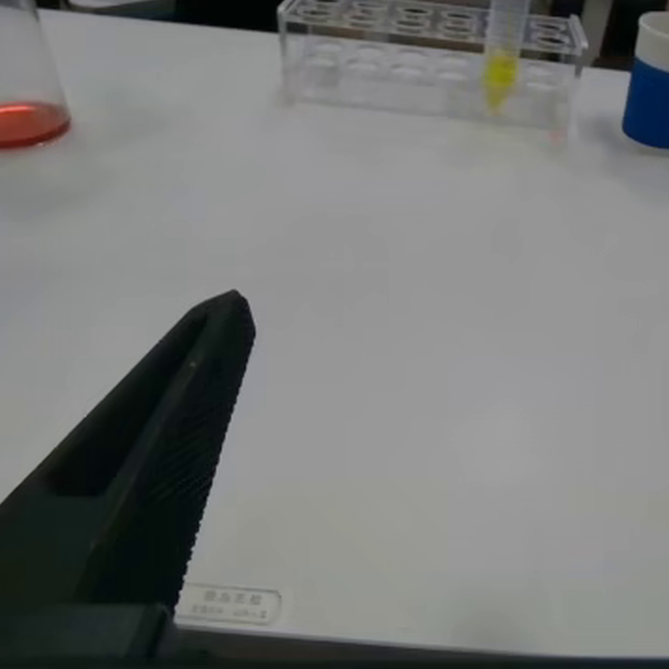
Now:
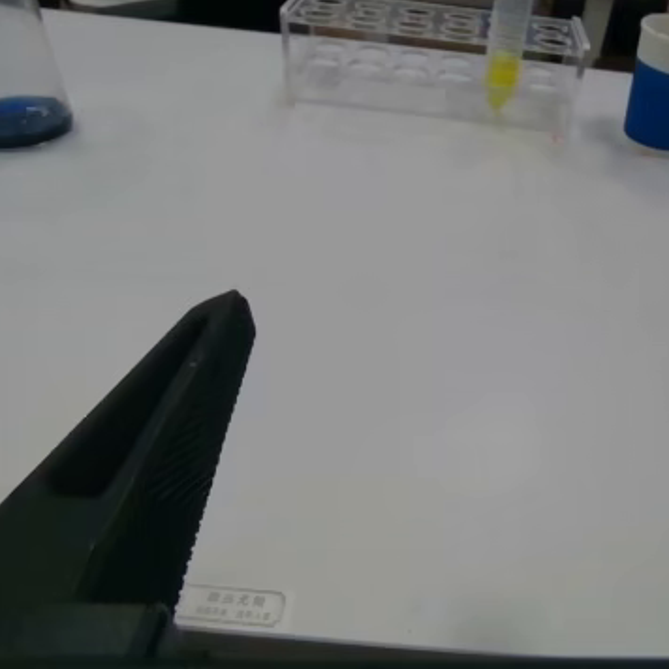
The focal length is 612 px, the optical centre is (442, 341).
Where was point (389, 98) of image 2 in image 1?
[388, 97]
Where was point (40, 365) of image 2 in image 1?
[38, 365]
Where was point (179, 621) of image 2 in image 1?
[178, 620]
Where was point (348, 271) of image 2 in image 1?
[346, 270]
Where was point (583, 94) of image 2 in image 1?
[581, 93]
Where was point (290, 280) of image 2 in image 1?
[288, 280]
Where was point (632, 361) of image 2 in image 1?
[630, 359]
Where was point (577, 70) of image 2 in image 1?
[575, 68]
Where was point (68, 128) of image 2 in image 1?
[67, 128]
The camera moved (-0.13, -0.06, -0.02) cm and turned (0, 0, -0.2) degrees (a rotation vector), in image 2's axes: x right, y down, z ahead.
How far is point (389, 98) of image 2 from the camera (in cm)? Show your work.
Match in image 1: (388, 97)
Lens distortion: small
Corrected for the turn = (388, 97) rotated by (0, 0, 0.2) degrees = (389, 97)
Disparity in y = 97 - 98 = -1 px, too small to triangulate
Depth by eye ≈ 51.4 cm
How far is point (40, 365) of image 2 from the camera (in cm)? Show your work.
Match in image 1: (38, 365)
Lens distortion: small
Corrected for the turn = (38, 365) rotated by (0, 0, 0.2) degrees = (38, 364)
Disparity in x = 38 - 40 = -2 px, too small to triangulate
Depth by eye ≈ 28.2 cm
